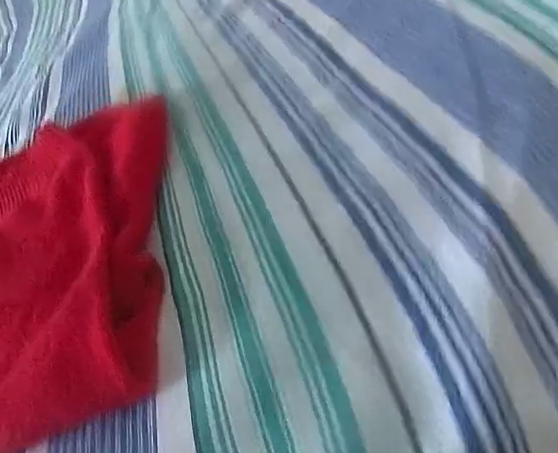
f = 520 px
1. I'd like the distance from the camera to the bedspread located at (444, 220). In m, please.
0.173 meters, roughly.
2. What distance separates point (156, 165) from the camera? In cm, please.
About 25.7 centimeters.
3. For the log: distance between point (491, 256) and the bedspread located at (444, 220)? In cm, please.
Approximately 2.3 centimeters.
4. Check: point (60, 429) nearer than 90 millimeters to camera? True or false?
false
